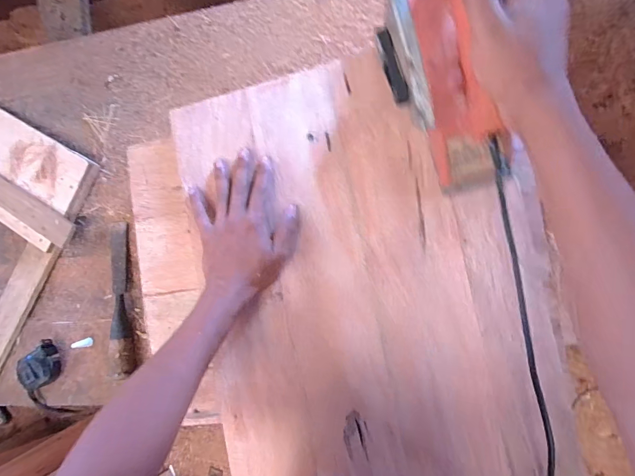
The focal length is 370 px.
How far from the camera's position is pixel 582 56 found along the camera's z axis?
1.079 meters

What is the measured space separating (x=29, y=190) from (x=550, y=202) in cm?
75.0

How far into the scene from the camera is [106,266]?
61.2cm

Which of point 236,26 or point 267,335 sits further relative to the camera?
point 236,26

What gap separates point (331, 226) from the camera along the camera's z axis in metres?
0.455

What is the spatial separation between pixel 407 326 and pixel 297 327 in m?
0.130

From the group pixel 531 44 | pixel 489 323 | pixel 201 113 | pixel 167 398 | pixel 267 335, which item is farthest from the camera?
pixel 201 113

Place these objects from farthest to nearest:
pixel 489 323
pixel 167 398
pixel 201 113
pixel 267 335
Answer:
pixel 201 113, pixel 267 335, pixel 489 323, pixel 167 398

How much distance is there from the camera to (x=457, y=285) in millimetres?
425

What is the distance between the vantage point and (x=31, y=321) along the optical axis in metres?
0.643

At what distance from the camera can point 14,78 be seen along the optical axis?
2.285ft

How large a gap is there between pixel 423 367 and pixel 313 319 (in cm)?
13.8

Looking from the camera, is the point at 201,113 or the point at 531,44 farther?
the point at 201,113

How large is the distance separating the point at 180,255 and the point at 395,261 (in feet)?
0.936

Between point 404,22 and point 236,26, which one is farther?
point 236,26

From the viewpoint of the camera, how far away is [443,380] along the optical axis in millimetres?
418

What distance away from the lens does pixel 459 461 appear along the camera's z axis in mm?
408

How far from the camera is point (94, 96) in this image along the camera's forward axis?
65.6 centimetres

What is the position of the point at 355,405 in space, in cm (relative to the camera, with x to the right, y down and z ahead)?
(4.5, 20.0, 43.3)

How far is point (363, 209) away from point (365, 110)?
11.9cm

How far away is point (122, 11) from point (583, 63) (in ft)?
5.191

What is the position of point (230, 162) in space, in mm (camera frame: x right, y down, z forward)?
(-110, -95, 481)

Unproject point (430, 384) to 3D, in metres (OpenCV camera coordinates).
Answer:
(0.129, 0.168, 0.420)
